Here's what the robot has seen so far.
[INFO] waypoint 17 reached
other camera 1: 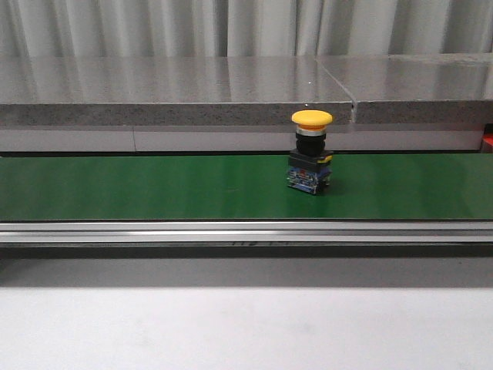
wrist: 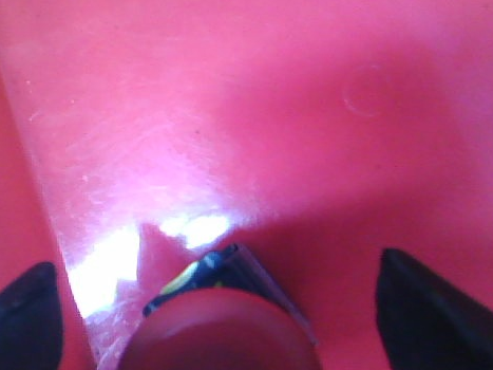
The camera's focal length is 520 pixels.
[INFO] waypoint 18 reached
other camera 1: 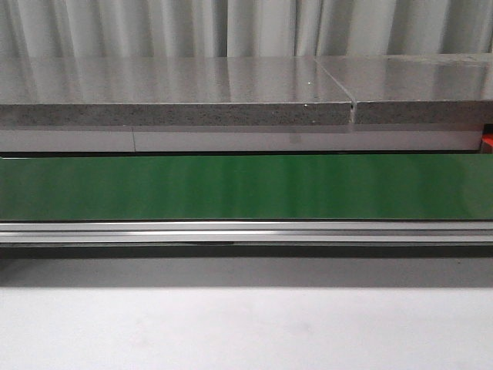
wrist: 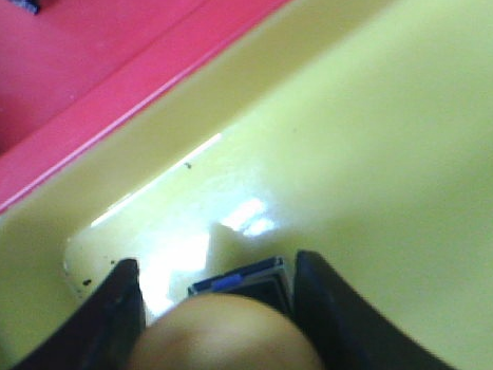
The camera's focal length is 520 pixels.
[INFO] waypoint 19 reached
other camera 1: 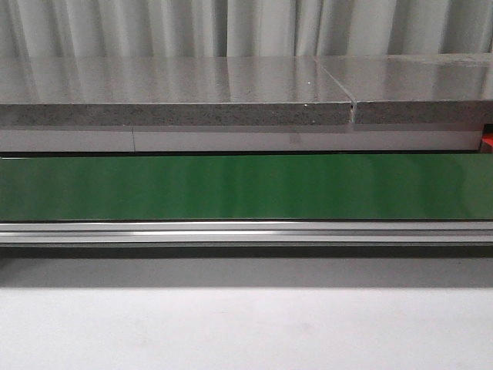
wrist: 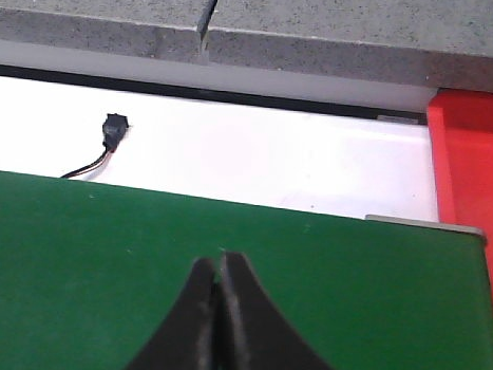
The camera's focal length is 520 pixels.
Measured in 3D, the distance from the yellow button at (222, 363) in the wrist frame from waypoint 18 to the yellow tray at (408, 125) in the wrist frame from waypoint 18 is ten centimetres.
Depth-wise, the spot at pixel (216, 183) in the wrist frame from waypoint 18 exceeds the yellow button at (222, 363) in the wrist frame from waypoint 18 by eight centimetres.
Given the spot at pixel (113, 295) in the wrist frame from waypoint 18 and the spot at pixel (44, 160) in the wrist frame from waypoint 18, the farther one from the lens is the spot at pixel (44, 160) in the wrist frame from waypoint 18.
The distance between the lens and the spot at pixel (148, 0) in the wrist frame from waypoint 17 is seventeen centimetres.
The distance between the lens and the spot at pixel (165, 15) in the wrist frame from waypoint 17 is seventeen centimetres.
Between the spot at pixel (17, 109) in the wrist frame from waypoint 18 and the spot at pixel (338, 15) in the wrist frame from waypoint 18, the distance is eleven centimetres.
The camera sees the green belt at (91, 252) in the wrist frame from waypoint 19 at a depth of thirty-four centimetres.
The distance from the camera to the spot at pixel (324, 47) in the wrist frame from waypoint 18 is sixteen centimetres.
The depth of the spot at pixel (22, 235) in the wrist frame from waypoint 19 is thirty-five centimetres.
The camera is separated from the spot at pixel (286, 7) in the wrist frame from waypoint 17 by seventeen centimetres.
